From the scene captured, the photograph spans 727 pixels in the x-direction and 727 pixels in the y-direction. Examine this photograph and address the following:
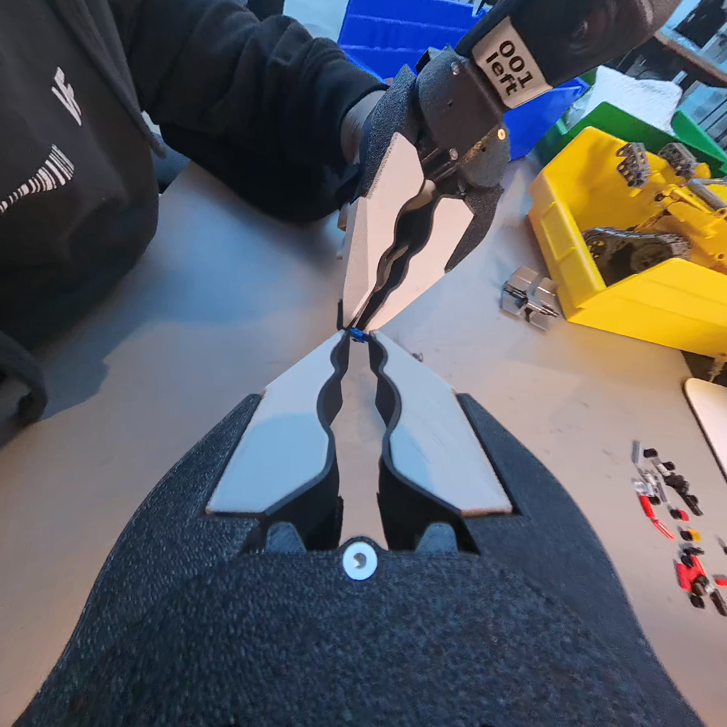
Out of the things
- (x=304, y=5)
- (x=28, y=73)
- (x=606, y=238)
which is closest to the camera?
(x=28, y=73)

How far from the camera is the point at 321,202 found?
0.938 ft

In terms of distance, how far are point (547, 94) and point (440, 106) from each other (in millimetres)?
346

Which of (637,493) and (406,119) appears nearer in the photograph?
(406,119)

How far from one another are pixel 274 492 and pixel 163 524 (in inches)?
0.84

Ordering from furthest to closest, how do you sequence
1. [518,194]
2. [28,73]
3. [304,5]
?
[304,5] > [518,194] > [28,73]

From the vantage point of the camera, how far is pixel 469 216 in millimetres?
179

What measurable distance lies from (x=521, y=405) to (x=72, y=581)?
29.5 centimetres

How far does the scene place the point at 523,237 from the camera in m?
0.390

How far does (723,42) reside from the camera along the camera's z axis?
3602 millimetres

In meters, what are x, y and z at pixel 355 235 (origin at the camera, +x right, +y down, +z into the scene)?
(-0.004, -0.063, 0.150)

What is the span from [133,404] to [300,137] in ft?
0.774

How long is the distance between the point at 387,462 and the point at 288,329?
171 mm

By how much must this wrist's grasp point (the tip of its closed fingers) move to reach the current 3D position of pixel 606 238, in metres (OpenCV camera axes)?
(0.282, -0.131, 0.203)

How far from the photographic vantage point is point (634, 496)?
24.8cm

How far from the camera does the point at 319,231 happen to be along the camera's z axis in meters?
0.285

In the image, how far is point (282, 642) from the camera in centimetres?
4.3

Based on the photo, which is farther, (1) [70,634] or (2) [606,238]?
(2) [606,238]

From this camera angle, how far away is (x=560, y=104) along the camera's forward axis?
0.423 metres

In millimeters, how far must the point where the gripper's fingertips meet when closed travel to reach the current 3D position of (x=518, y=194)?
433

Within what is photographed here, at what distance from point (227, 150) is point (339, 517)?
0.310 meters

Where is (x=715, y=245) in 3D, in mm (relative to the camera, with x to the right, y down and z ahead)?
(341, -114, 296)

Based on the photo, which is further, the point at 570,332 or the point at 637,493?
the point at 570,332

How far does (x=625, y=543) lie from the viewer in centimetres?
22.5

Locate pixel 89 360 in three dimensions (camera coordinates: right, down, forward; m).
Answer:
(-0.159, -0.002, 0.177)

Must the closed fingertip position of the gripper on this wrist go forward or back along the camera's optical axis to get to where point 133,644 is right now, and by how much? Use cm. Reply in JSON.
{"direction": "back", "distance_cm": 11.0}

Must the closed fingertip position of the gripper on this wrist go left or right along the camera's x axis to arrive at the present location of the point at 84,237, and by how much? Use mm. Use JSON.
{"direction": "left", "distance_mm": 146}
